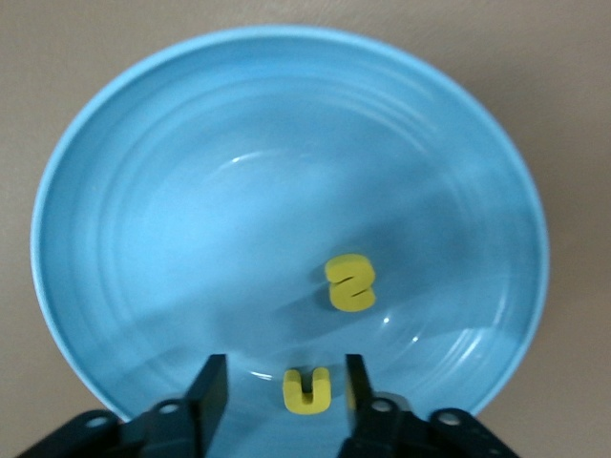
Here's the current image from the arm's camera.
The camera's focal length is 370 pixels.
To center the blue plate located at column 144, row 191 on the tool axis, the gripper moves 2 inches to the left and 3 inches up.
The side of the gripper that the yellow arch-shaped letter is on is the right.
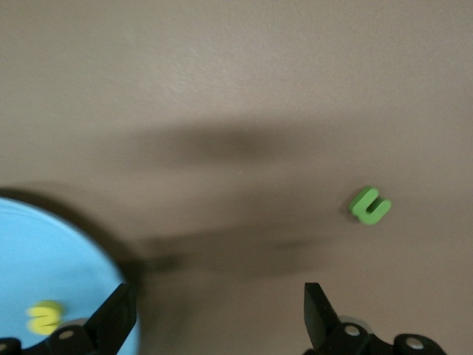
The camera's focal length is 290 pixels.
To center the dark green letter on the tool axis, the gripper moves 4 inches to the right and 2 inches up.
